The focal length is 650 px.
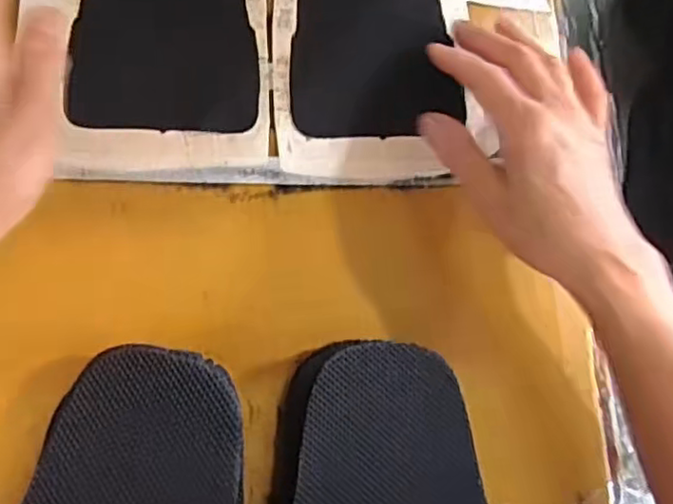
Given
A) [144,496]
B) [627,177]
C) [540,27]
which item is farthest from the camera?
[627,177]

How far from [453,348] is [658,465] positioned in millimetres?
111

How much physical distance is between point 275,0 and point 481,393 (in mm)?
256

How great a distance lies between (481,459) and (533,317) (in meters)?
0.085

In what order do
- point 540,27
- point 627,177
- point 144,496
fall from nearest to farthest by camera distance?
point 144,496, point 540,27, point 627,177

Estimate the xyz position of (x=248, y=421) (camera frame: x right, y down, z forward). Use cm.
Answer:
(-4.7, 8.8, 34.4)

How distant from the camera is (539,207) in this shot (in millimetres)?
323

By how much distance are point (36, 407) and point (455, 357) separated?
22.8cm

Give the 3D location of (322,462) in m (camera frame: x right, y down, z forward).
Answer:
(-0.008, 0.098, 0.316)

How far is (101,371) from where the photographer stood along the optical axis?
11.84 inches

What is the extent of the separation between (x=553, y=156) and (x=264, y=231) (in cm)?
15.3

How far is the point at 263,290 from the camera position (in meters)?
0.356

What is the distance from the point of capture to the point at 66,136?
32.6 centimetres

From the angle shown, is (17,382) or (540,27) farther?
(540,27)

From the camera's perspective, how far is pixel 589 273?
1.048ft

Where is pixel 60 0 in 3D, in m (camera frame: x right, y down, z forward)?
(-0.152, -0.139, 0.338)

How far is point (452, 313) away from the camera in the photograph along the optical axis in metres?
0.386

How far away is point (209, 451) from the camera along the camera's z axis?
12.07 inches

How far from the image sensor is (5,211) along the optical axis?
0.830ft

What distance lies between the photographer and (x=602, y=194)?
1.094 ft

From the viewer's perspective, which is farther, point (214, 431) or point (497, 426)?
point (497, 426)

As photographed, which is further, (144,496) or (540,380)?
(540,380)

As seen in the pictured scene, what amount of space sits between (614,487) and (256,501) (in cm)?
20.2
